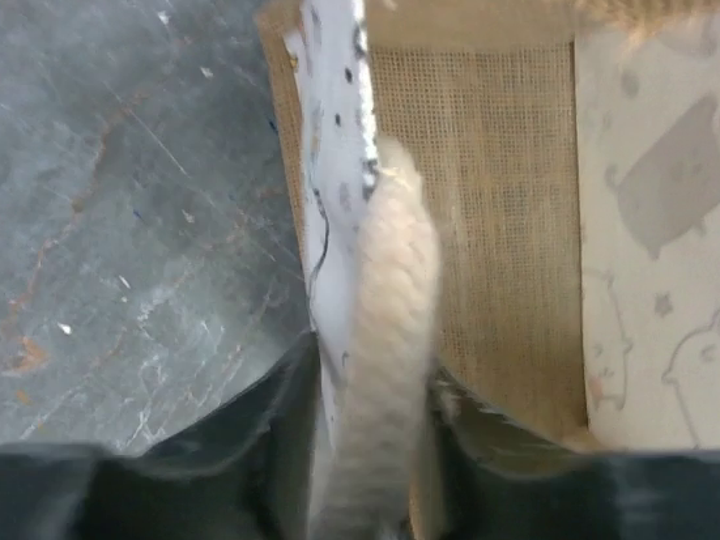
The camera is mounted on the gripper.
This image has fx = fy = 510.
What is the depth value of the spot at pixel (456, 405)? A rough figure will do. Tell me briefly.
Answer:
Its depth is about 0.09 m.
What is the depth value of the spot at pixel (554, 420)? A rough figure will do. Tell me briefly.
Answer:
Its depth is about 0.25 m.
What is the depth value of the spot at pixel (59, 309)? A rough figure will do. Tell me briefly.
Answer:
Its depth is about 0.22 m.
